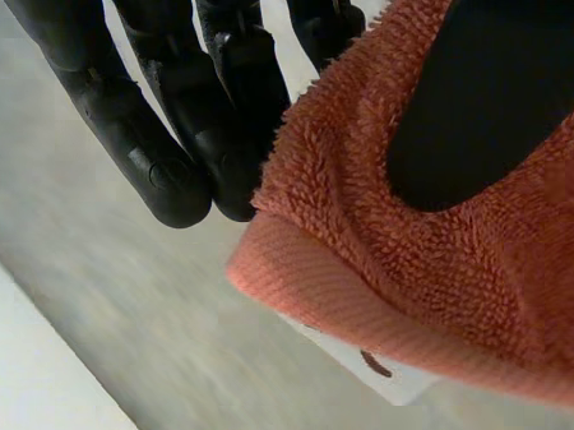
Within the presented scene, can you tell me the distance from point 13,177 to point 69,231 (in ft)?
0.514

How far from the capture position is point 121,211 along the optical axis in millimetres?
712

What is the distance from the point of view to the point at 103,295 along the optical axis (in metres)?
0.711

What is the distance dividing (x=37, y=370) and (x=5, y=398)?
0.055 m

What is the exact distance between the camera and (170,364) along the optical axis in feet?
2.116

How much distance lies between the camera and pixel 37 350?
688 millimetres

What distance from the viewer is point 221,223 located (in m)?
0.642

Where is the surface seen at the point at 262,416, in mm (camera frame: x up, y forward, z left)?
(-233, 574, 29)

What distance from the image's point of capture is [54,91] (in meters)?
0.798

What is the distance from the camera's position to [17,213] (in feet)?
2.631

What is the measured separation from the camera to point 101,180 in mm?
735

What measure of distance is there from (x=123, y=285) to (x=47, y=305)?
0.145m

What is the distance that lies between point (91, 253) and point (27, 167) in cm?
19.8

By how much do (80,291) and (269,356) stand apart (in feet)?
1.044

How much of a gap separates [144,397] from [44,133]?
0.442m

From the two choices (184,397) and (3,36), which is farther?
(3,36)

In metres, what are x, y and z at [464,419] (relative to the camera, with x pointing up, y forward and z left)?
(-0.199, 0.476, -0.173)

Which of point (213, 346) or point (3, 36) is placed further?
point (3, 36)

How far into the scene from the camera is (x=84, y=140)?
0.758m

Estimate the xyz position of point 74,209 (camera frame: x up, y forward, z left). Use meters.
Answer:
(0.007, 0.756, 0.318)
